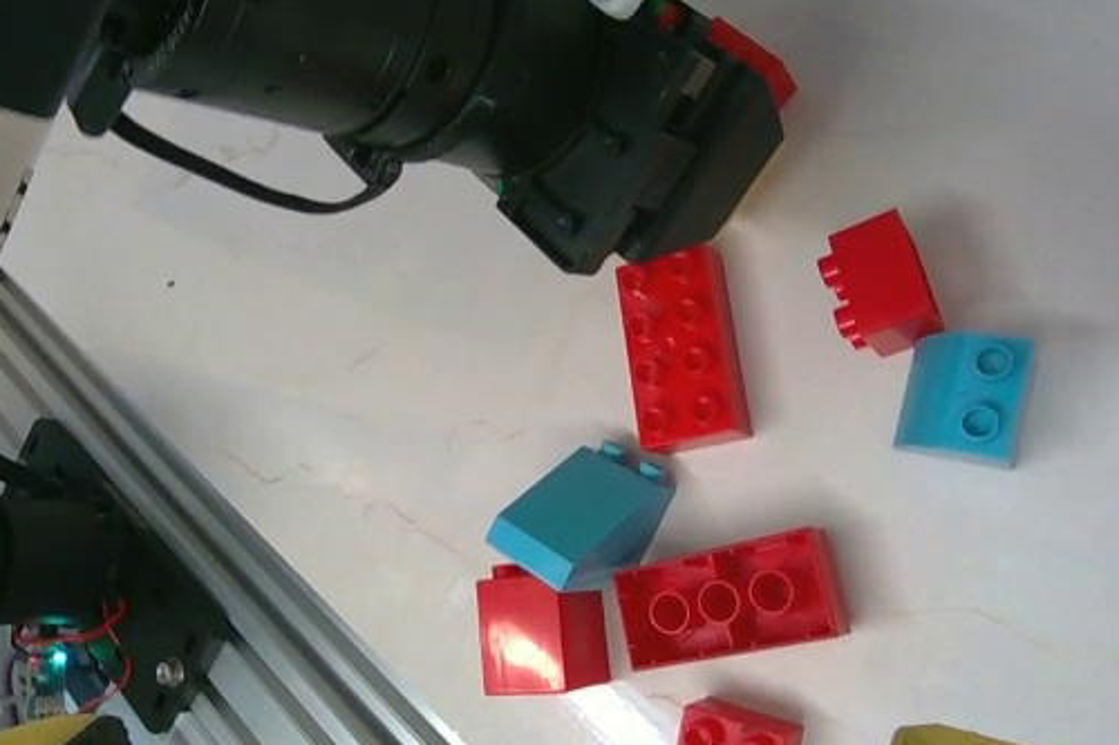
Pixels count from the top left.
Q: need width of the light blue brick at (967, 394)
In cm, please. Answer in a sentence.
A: A grasp on the light blue brick at (967, 394) requires a jaw opening of about 3.1 centimeters.
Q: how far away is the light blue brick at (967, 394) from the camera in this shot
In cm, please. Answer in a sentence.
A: From the lens, the light blue brick at (967, 394) is about 22.6 centimeters away.
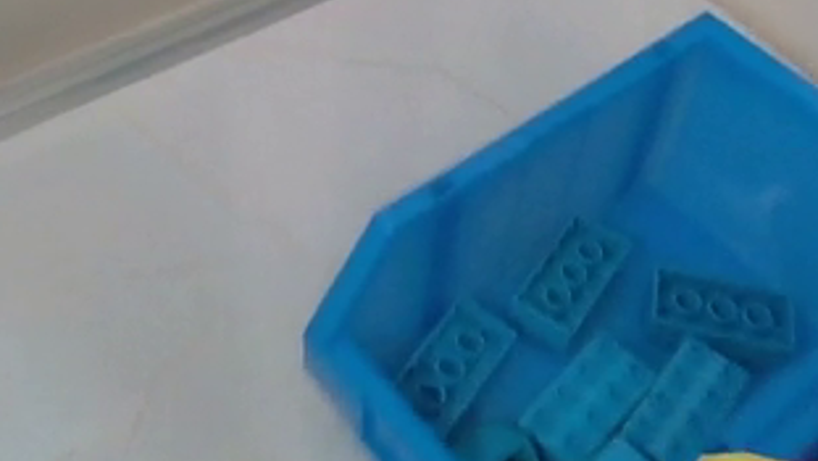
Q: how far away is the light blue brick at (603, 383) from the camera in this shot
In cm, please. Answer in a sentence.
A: From the lens, the light blue brick at (603, 383) is about 45.7 centimeters away.
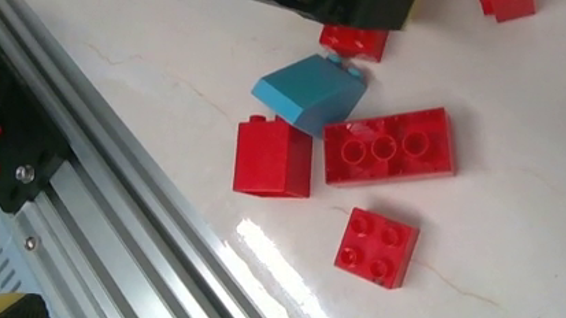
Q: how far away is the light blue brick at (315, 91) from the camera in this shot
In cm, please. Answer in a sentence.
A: From the lens, the light blue brick at (315, 91) is about 27.7 centimeters away.
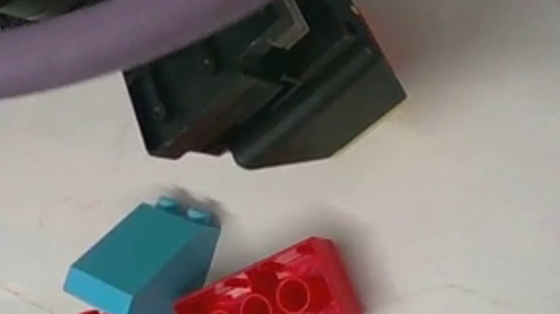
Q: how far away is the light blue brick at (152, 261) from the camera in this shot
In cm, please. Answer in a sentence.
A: From the lens, the light blue brick at (152, 261) is about 29.2 centimeters away.
